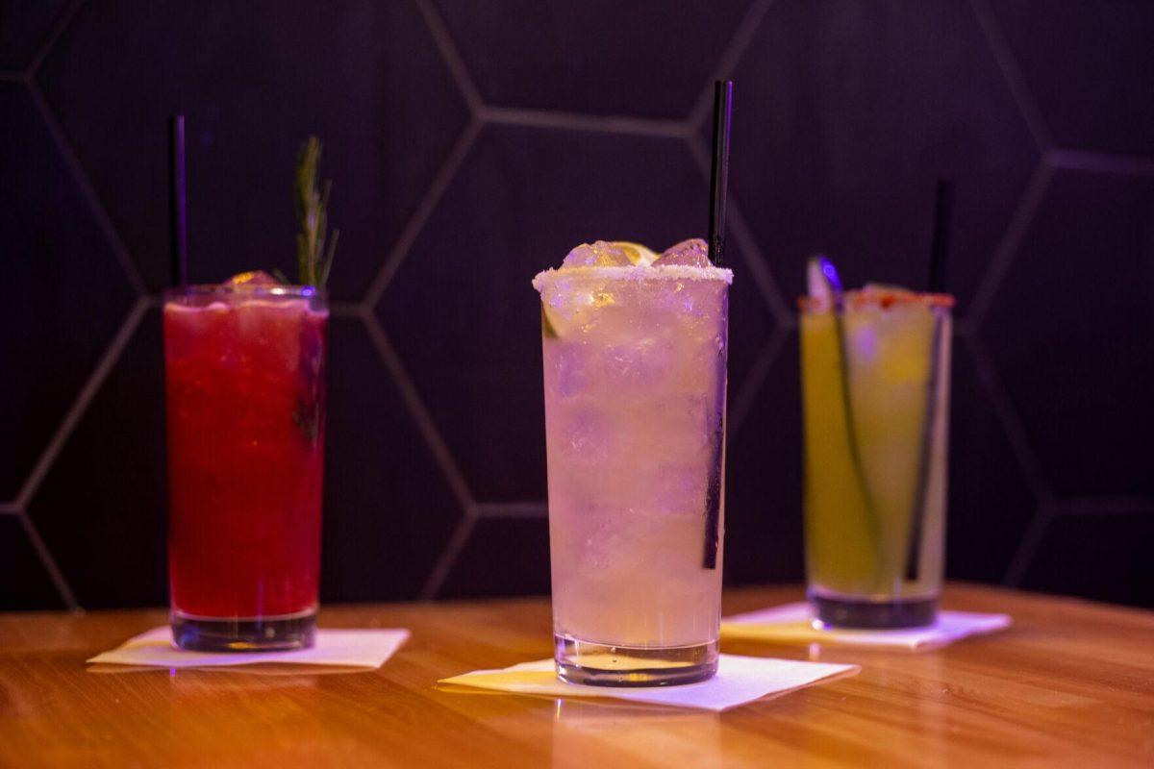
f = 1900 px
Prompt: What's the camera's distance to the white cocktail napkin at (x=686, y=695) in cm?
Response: 66.7

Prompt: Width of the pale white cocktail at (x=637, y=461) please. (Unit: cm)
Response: 6.3

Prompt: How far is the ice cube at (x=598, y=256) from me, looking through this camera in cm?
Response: 70.1

